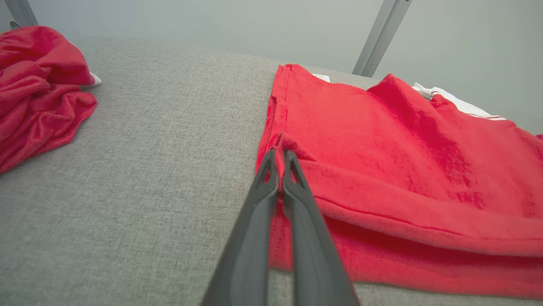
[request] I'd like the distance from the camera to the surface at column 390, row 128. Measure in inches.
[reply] 8.8in
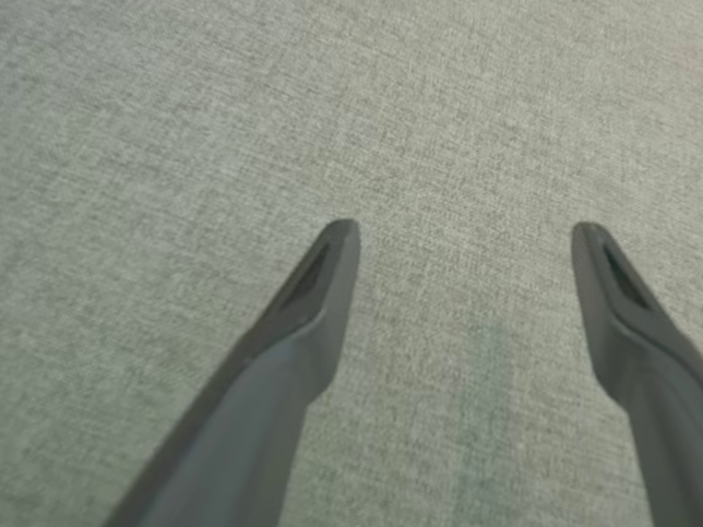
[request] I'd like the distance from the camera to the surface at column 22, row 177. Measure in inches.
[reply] 4.7in
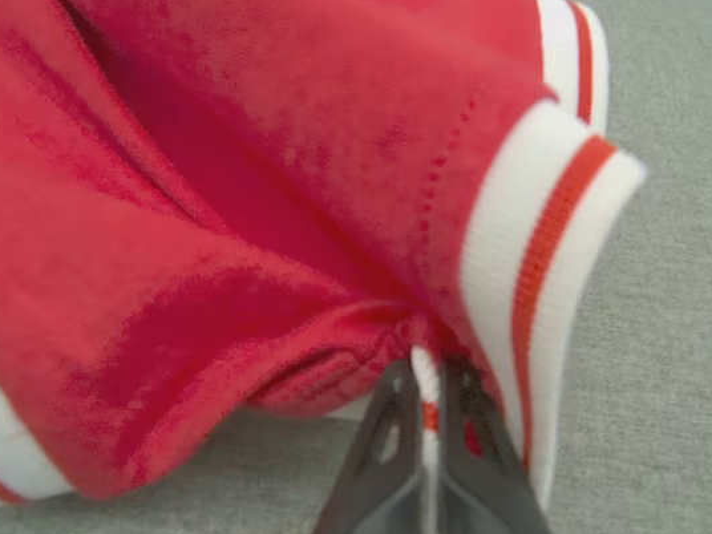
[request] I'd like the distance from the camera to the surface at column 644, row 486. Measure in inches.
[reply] 5.4in
